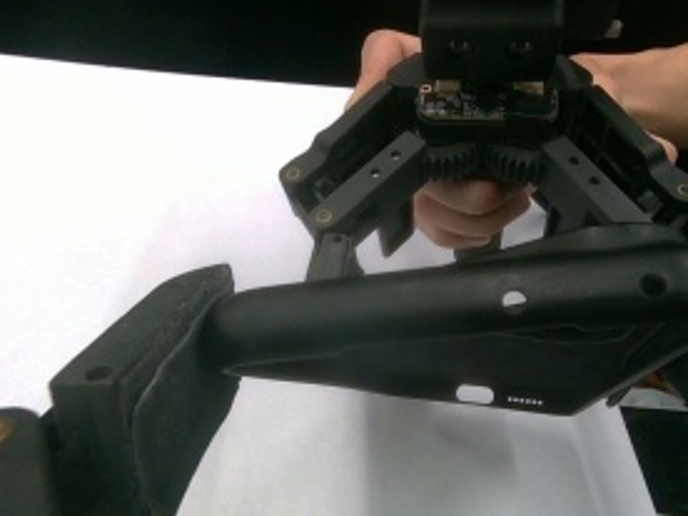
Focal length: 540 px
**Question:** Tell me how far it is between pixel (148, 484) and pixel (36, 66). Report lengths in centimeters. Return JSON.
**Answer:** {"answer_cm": 52.3}

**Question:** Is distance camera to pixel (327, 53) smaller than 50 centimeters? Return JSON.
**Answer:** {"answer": false}

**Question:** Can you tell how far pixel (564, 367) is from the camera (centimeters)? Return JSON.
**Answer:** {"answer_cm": 10.0}

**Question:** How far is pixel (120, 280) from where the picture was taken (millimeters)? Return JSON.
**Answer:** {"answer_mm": 296}

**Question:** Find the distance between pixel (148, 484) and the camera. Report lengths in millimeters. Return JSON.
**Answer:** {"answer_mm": 72}

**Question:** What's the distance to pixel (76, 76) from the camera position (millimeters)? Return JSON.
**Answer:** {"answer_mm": 486}

